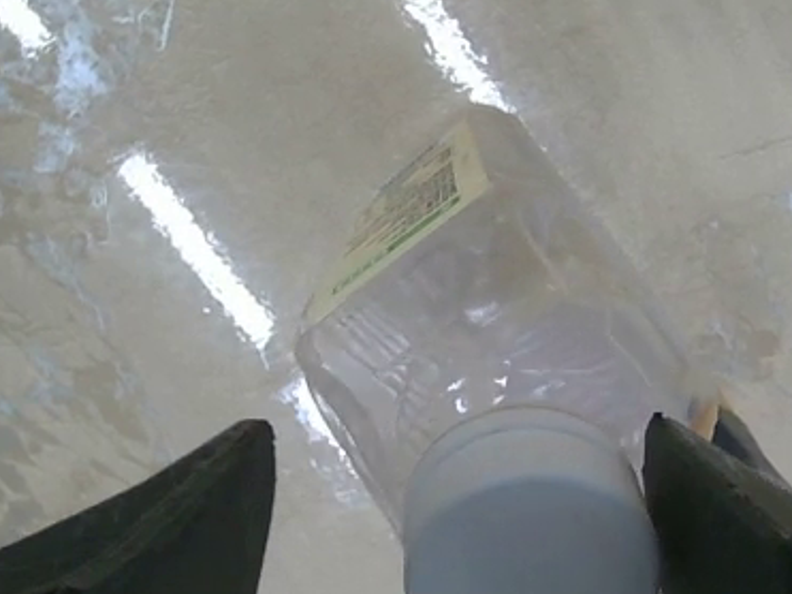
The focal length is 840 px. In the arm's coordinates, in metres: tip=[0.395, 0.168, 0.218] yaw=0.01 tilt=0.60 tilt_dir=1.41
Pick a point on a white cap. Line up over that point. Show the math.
White cap: at (530, 545)
Going straight down, the gripper lands at: (457, 432)
Offset right in the picture ~ 0.008 m
Offset up in the picture ~ -0.008 m
Picture right, in the arm's axes = (cos(yaw), sin(yaw)) = (cos(0.01), sin(0.01)) = (1.000, 0.010)
Picture up, in the arm's axes = (-sin(yaw), cos(yaw)) = (-0.010, 1.000)
Move = offset right * picture right + offset up * picture up = 0.008 * (1.000, 0.010) + (-0.008) * (-0.010, 1.000) = (0.008, -0.008) m
New position = tip + move = (0.395, 0.168) + (0.008, -0.008) = (0.403, 0.160) m
Length of the move = sqrt(0.008**2 + (-0.008)**2) = 0.011 m
Lined up already (within 0.02 m)? 0.011 < 0.02, so yes
